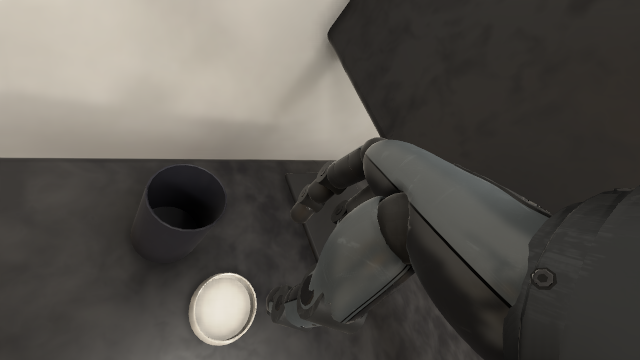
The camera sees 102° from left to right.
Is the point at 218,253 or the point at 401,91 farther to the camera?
the point at 401,91

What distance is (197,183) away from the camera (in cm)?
28.0

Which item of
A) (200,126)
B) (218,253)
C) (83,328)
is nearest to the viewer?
(83,328)

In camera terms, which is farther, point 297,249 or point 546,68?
point 297,249

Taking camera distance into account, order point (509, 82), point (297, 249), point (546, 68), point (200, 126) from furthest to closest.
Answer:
1. point (200, 126)
2. point (297, 249)
3. point (509, 82)
4. point (546, 68)

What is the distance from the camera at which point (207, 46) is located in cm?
39.7

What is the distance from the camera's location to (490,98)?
0.942 feet

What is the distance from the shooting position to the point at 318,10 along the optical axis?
41.3 centimetres

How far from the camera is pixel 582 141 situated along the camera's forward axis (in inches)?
9.36

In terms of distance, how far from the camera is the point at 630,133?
0.217 meters

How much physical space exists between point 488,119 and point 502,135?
0.023m

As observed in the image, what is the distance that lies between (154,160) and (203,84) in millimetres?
187

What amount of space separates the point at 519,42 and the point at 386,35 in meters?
0.168

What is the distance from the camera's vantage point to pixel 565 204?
0.813ft

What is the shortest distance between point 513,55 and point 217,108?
48.2 cm

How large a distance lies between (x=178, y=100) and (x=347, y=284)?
49.7 cm

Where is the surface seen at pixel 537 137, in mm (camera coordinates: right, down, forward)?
(219, -43, 260)

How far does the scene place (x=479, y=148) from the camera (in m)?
0.297

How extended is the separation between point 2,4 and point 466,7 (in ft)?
1.652

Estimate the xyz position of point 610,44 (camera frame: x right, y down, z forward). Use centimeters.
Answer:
(25.0, -11.7, 22.3)

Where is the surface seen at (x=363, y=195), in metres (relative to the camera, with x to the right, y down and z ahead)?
(0.027, 0.009, 0.158)

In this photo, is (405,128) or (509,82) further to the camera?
(405,128)

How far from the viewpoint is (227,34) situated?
0.392 metres
